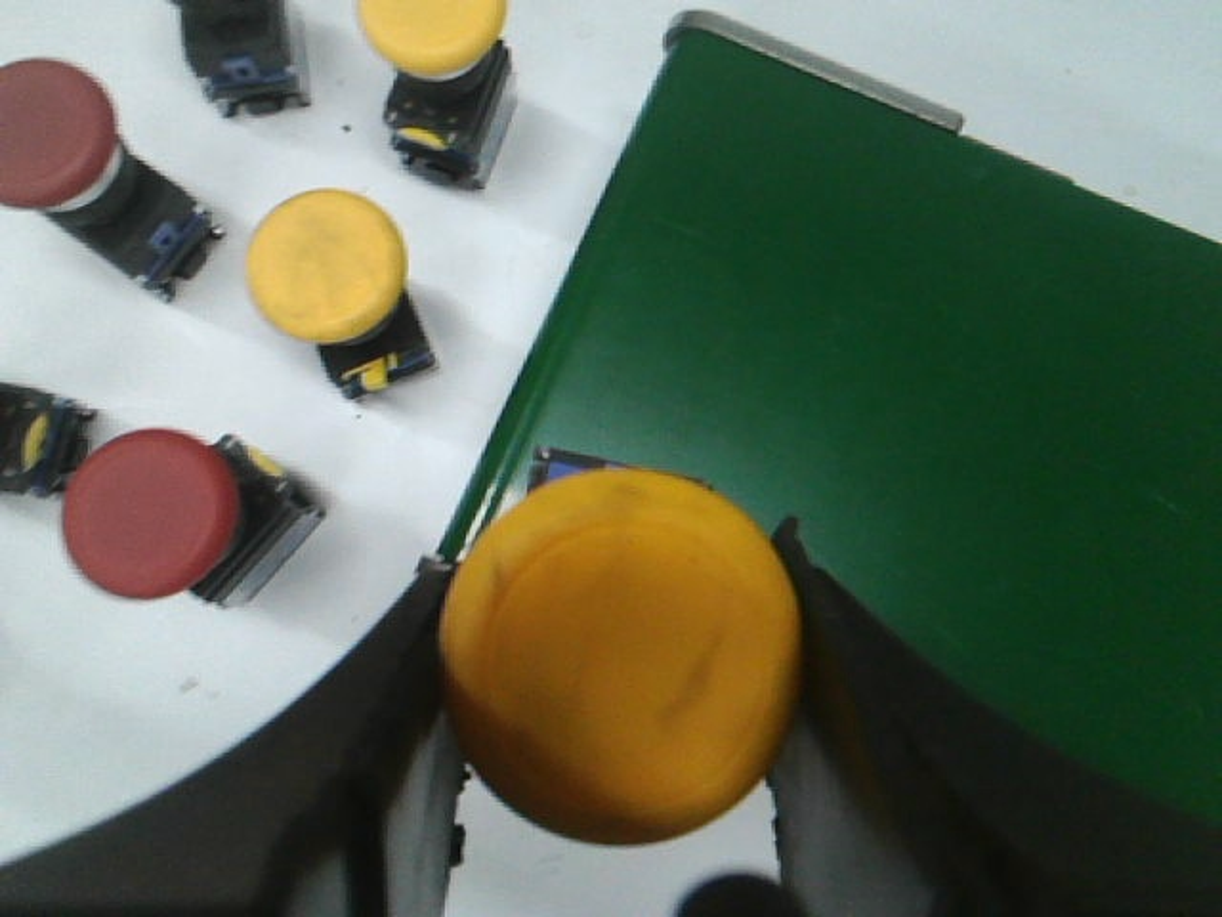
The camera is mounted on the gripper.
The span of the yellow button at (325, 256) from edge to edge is 3.7 cm.
